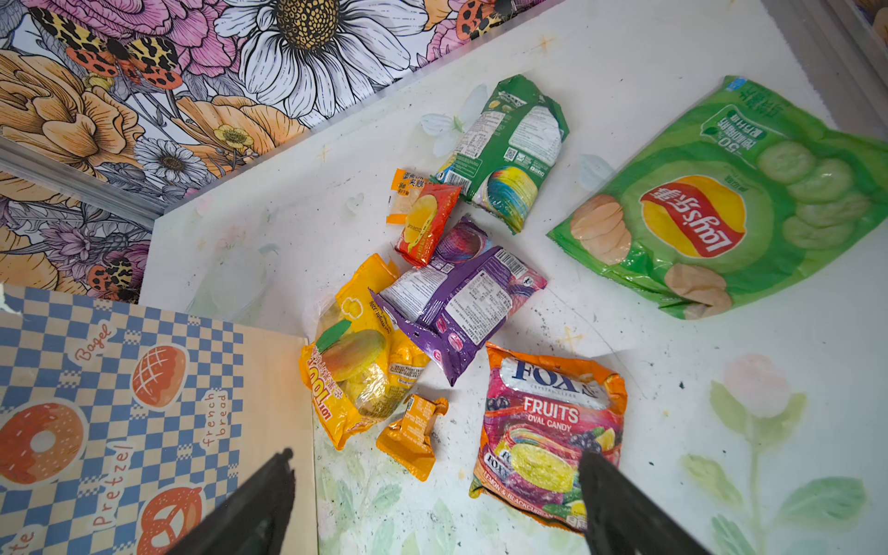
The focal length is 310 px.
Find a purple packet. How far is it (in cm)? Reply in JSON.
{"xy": [451, 301], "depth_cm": 31.6}
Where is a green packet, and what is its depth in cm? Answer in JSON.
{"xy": [754, 191], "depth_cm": 26.6}
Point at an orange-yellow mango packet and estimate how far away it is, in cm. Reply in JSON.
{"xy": [362, 365], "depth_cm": 33.9}
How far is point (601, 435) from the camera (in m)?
0.255
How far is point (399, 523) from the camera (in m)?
0.342
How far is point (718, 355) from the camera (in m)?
0.267
